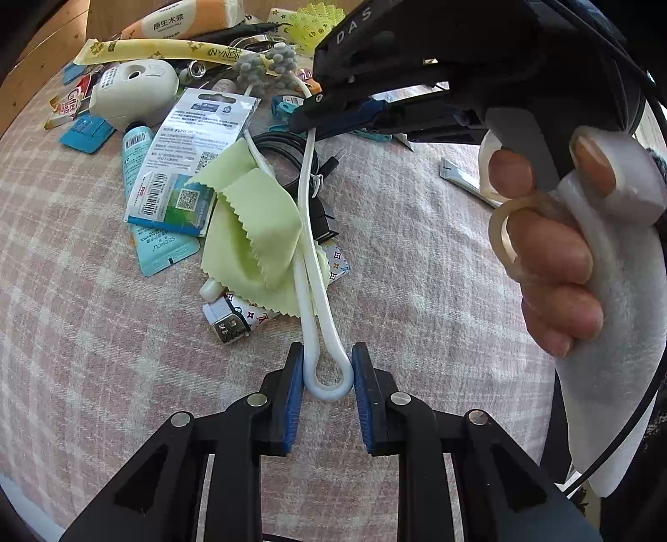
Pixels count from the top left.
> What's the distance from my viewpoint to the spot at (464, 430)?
~6.2 cm
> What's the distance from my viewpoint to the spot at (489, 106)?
~5.7 cm
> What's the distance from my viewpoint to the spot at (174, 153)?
~11.5 cm
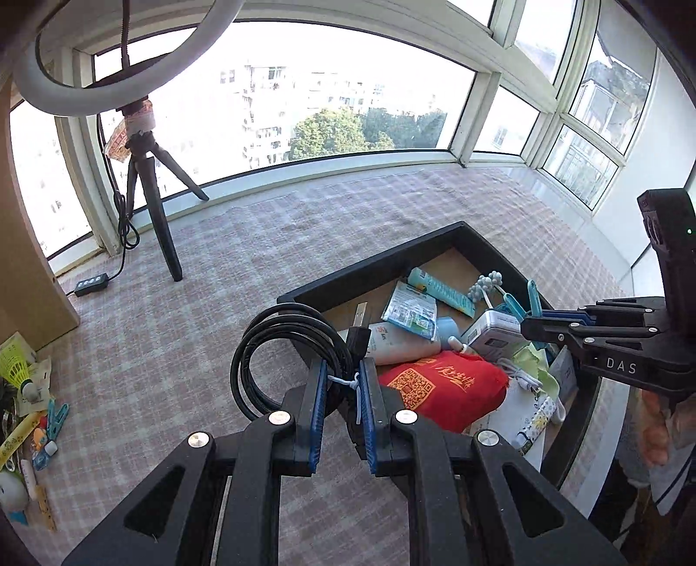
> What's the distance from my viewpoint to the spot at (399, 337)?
~26.0 cm
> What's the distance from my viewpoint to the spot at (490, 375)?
~18.8 cm
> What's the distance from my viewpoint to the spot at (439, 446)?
~6.3 cm
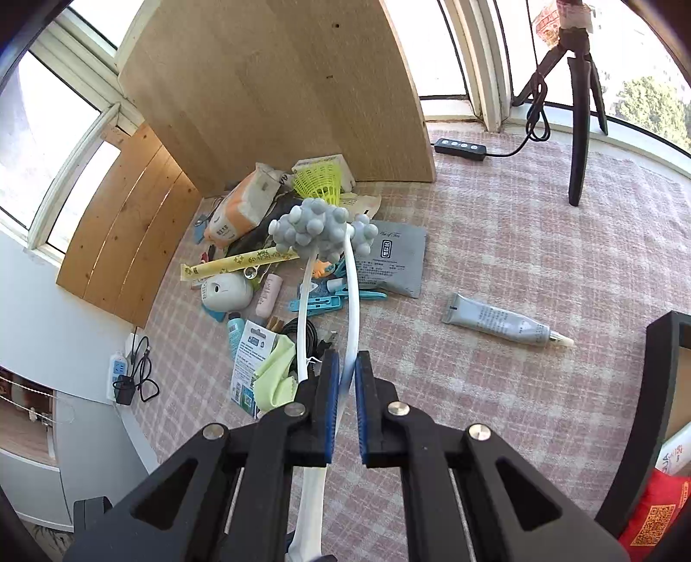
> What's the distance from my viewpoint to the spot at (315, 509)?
~10.5 cm
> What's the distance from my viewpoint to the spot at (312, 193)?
~27.6 cm
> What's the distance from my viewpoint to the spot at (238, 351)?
~29.6 cm
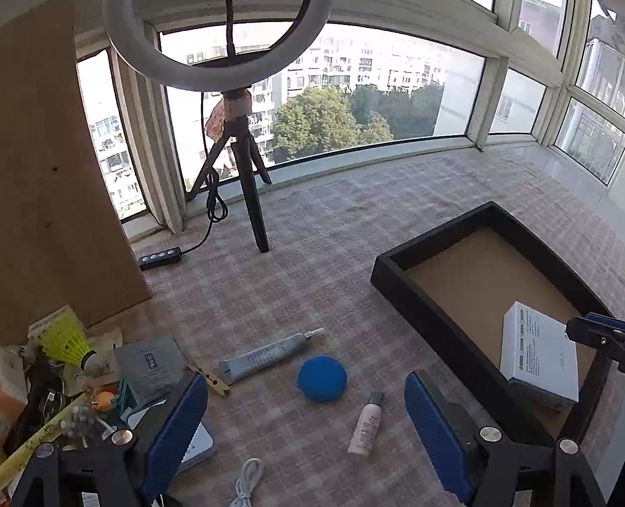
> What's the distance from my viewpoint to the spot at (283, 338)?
~31.5 cm
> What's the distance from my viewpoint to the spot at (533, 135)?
~110.7 cm
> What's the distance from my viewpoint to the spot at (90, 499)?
~14.9 cm
